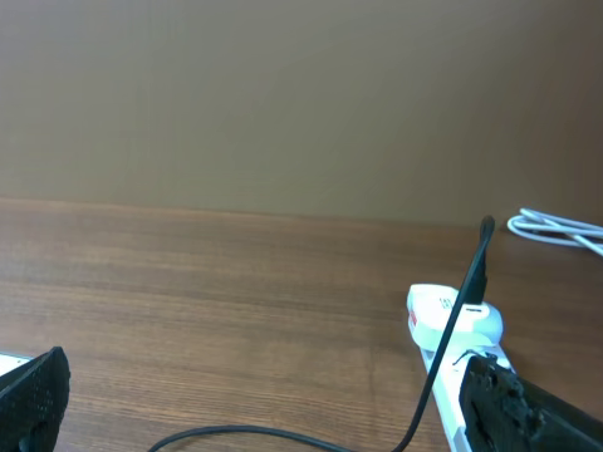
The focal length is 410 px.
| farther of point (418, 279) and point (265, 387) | Point (418, 279). |
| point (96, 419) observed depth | 28.4 cm. |
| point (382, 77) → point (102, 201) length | 47.1 cm. |
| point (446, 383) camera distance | 32.0 cm. |
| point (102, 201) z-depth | 64.1 cm. |
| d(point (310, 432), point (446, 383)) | 11.0 cm. |
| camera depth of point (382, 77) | 55.7 cm. |
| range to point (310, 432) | 29.4 cm. |
